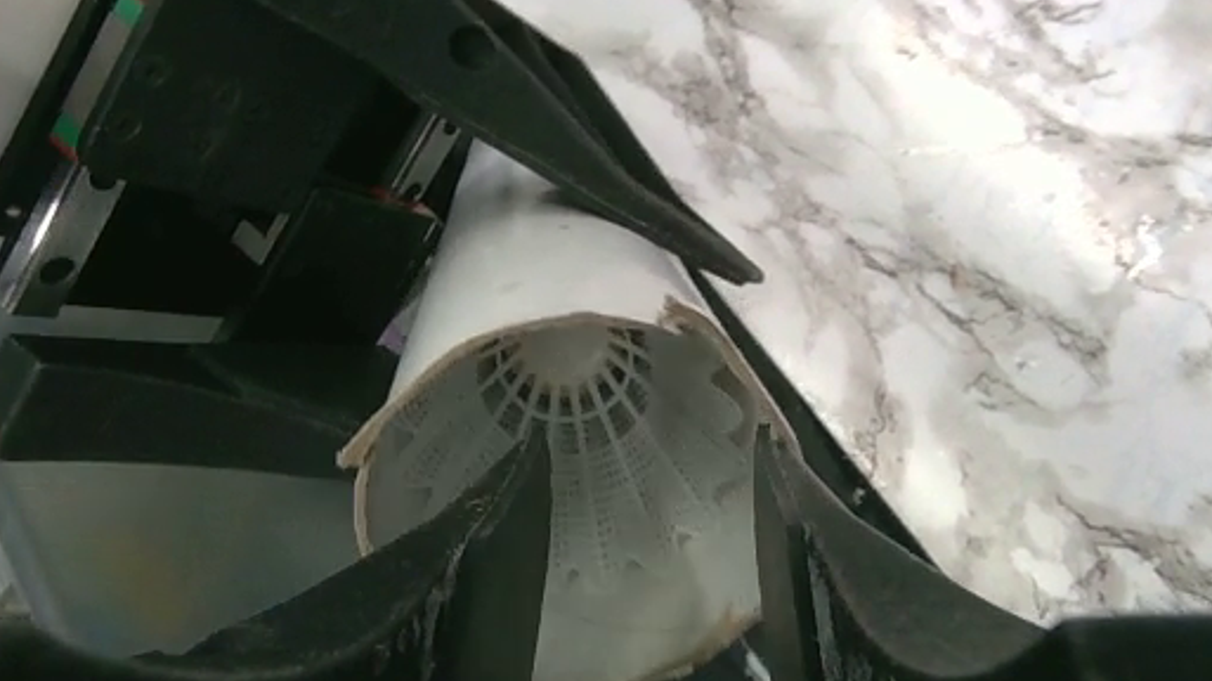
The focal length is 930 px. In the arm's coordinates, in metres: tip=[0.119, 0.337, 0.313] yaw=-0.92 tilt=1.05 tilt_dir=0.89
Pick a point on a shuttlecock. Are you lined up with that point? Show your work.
Shuttlecock: pixel (613, 443)
Where the gripper would land if it went straight down: (690, 463)
Error right in the image: about -0.021 m
Error up in the image: about 0.004 m
Image right, in the arm's axes = (cos(yaw), sin(yaw)) = (cos(-0.92), sin(-0.92)) = (0.606, -0.796)
Image up, in the arm's axes = (-sin(yaw), cos(yaw)) = (0.796, 0.606)
Move = error right * image right + error up * image up = -0.021 * (0.606, -0.796) + 0.004 * (0.796, 0.606) = (-0.010, 0.019) m
Goal = tip + move = (0.119, 0.337) + (-0.010, 0.019) = (0.109, 0.356) m
Length of the move = sqrt((-0.010)^2 + 0.019^2) = 0.021 m
Lined up (within 0.02 m)? 0.021 >= 0.02, so no
